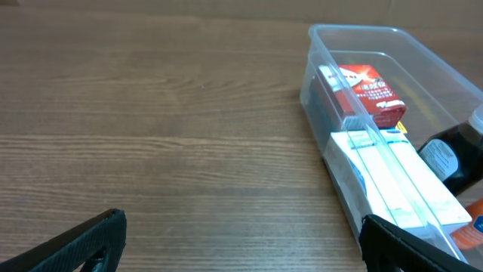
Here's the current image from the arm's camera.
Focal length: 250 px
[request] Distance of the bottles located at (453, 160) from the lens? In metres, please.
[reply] 0.217 m
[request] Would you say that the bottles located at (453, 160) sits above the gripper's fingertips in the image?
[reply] Yes
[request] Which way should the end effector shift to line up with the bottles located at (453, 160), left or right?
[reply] Right
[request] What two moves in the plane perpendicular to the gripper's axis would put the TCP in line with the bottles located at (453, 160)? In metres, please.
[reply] Right 0.189 m / down 0.043 m
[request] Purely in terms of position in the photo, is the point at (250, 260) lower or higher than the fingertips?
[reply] Lower
